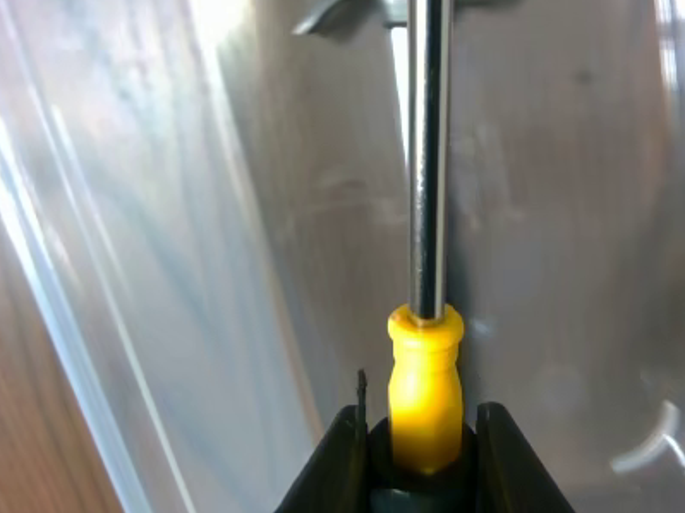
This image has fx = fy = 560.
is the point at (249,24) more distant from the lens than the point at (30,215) no
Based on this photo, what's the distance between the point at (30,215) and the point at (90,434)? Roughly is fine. 10 centimetres
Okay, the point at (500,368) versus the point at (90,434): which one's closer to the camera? the point at (500,368)
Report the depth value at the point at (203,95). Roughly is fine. 22 centimetres
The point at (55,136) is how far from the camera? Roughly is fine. 23 centimetres
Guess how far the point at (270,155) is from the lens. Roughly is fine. 22 centimetres
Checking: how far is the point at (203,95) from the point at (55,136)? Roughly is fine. 6 centimetres
